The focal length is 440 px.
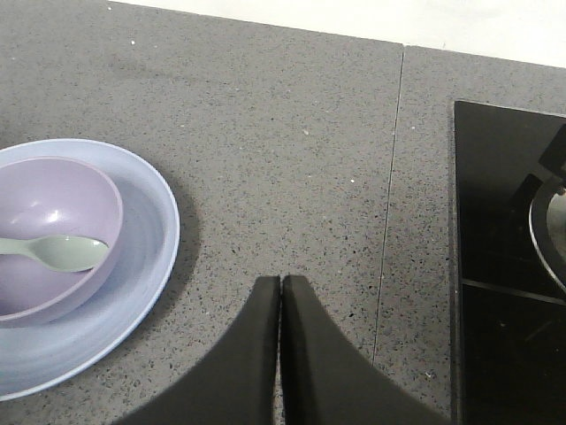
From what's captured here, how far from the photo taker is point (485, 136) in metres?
0.461

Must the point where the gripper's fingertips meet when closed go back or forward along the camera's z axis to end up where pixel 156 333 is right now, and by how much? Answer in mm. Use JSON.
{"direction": "forward", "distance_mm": 202}

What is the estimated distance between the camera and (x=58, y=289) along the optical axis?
0.333 m

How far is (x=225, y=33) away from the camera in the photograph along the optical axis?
585 mm

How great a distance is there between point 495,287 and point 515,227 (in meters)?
0.068

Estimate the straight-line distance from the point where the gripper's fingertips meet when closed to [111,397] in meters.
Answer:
0.232

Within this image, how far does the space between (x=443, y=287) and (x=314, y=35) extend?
379 mm

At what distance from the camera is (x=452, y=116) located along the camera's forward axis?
485 mm

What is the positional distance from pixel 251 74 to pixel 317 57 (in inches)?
3.54

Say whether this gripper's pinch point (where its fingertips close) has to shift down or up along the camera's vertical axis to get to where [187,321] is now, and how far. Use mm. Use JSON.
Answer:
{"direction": "down", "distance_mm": 63}

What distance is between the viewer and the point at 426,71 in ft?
1.754

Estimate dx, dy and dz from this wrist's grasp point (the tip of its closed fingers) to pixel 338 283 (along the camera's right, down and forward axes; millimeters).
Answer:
(45, 39, 230)

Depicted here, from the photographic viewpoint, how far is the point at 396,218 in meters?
0.394

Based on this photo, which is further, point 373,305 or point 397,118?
point 397,118

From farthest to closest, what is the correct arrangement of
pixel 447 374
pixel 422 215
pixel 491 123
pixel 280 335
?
pixel 491 123
pixel 422 215
pixel 447 374
pixel 280 335

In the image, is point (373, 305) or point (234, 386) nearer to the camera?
point (234, 386)

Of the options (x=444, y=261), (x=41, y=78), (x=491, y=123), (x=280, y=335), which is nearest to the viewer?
(x=280, y=335)

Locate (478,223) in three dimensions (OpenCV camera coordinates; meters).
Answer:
(0.175, 0.022, 0.390)

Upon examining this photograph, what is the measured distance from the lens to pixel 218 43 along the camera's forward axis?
0.569m

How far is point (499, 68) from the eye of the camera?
540 mm

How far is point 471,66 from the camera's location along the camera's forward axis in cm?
54.1

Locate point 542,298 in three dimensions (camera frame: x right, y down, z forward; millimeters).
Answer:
(204, 79, 345)

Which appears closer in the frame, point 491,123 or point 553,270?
point 553,270

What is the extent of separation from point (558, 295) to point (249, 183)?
274 mm

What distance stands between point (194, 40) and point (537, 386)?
0.522 meters

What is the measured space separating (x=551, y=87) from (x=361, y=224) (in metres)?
0.320

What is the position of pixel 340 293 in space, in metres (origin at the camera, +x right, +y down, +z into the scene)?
(0.046, 0.075, 0.344)
